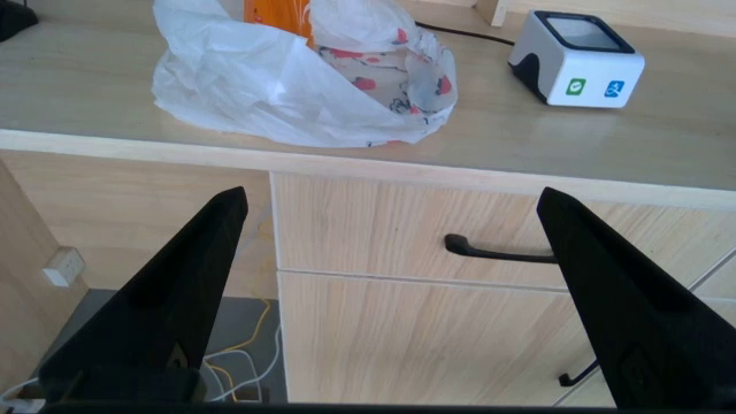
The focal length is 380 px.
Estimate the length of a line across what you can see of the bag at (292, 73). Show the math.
True size ≈ 27.7 cm
Endpoints: (154, 73), (454, 73)
Size in the image = 454 − 154 = 300 px
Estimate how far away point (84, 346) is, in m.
0.069
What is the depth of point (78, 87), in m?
0.344
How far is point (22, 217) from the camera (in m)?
0.920
